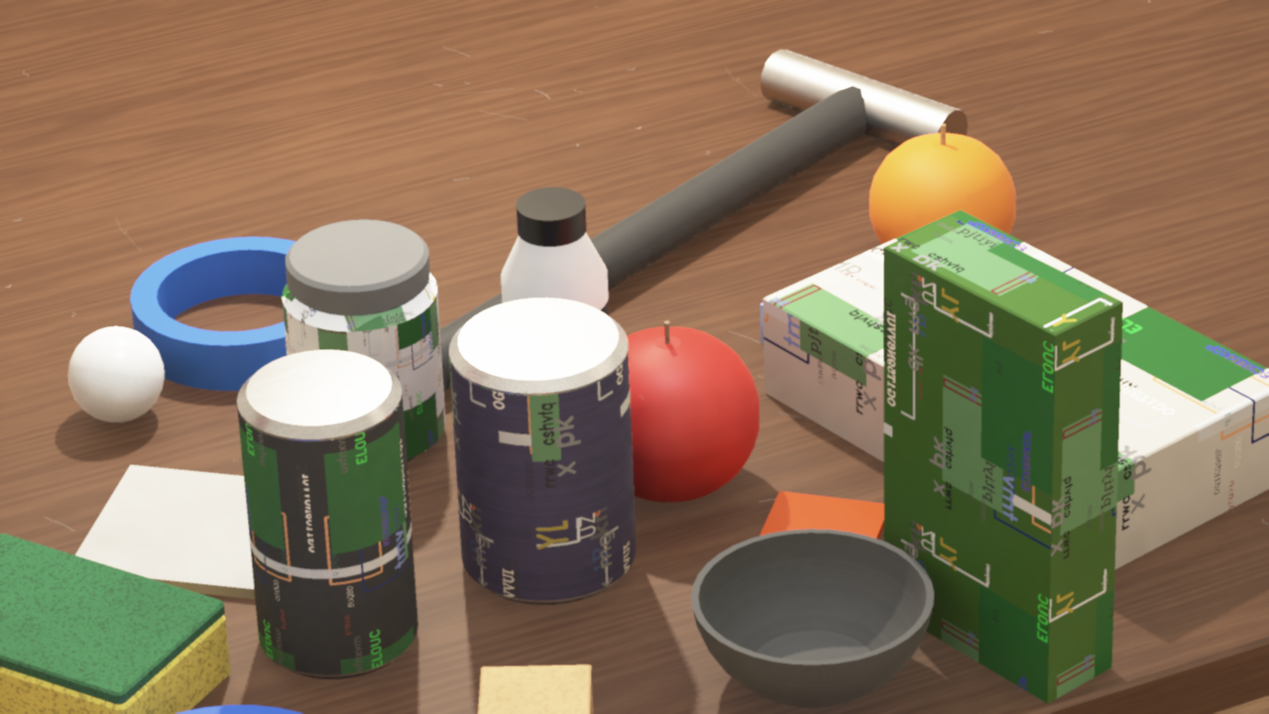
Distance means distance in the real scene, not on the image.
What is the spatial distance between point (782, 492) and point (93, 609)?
31.0 centimetres

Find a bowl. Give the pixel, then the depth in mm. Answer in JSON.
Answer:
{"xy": [812, 614], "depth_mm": 1766}

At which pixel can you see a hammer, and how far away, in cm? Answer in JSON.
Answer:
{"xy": [760, 163], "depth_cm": 207.4}

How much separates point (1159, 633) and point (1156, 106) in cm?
46.7

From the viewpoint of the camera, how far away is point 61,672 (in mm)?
1698

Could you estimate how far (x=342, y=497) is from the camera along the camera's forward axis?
1.703m

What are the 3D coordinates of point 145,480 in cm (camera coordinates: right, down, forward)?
(-21.4, 5.4, 187.7)

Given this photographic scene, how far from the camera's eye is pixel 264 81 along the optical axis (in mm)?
2214

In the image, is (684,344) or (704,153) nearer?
(684,344)

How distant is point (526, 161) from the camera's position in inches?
83.88

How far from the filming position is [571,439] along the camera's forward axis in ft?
5.739

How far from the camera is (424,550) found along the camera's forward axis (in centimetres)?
183.1

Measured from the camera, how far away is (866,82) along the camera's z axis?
7.002ft

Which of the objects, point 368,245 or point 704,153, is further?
point 704,153

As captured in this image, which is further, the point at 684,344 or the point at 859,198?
the point at 859,198

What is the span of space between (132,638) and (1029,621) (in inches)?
14.12

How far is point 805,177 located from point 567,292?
287 millimetres

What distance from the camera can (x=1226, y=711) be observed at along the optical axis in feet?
9.469

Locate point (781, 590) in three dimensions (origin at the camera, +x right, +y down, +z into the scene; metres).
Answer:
(0.061, 0.096, 1.766)
